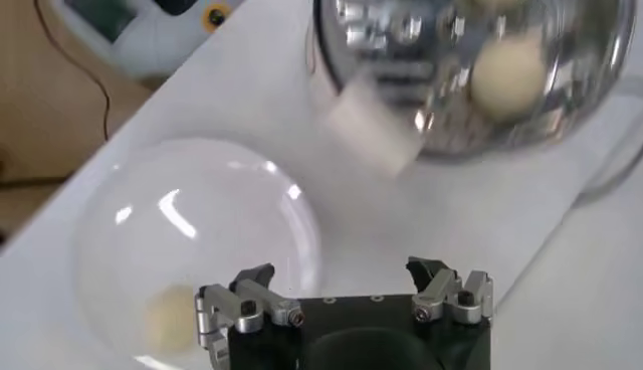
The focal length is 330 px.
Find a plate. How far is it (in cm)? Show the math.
Position in the image: (197, 212)
Endpoints: (86, 321), (288, 178)
Apparent size = √((288 - 86)² + (321 - 178)²) = 247 px
Real size ≈ 31.2 cm
Depth = focal length × real size / apparent size = 330 × 31.2 / 247 = 41.7 cm
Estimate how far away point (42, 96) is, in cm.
106.1
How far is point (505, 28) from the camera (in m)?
0.357
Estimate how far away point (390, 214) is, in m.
0.501
